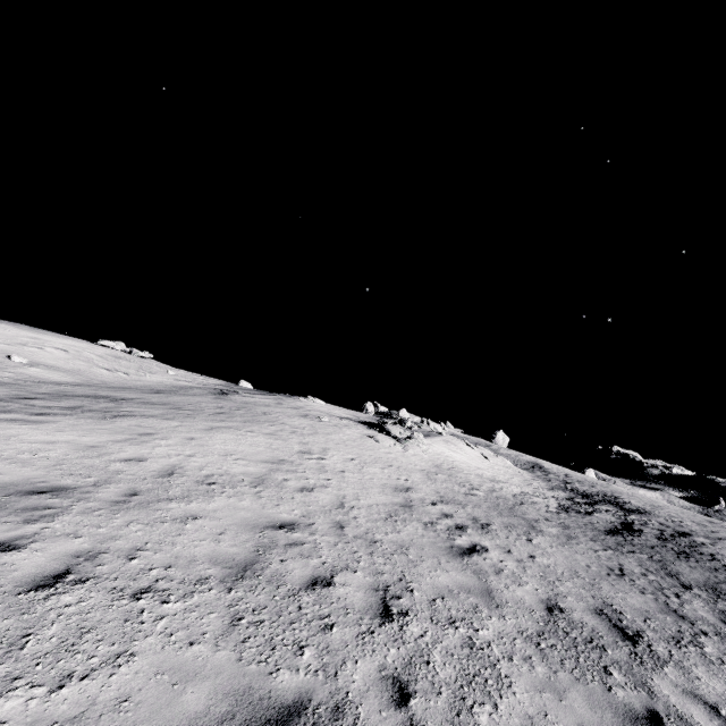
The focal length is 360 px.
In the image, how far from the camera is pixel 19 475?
6645 millimetres

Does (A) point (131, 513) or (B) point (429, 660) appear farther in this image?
(A) point (131, 513)

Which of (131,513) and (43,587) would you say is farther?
(131,513)

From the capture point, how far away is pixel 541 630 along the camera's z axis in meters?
5.49

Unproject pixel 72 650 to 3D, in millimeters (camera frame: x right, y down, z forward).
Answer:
(-2712, 2680, 3383)

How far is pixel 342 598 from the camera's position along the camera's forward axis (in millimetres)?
5152

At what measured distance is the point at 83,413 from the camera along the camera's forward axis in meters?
11.3

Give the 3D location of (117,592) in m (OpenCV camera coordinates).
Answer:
(-2.88, 2.69, 4.26)

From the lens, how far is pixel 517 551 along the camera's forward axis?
8.69 m

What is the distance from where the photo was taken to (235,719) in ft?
10.1

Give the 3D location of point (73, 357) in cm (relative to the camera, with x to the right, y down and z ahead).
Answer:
(-1506, -27, 1886)

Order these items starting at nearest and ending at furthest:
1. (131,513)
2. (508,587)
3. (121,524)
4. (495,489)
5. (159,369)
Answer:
(121,524), (131,513), (508,587), (495,489), (159,369)

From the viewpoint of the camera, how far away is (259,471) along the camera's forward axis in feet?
32.7

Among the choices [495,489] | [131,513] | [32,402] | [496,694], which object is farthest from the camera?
[495,489]

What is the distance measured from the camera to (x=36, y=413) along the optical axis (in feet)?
34.0

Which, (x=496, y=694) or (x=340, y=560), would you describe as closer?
(x=496, y=694)

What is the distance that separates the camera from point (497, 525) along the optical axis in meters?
10.5

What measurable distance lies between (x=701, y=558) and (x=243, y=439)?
1517 cm

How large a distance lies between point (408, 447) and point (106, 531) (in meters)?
13.2

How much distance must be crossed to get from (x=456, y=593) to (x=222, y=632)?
12.4ft

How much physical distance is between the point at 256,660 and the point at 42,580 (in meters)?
2.70

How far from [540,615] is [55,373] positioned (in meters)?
19.4

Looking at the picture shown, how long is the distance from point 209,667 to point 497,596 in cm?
480
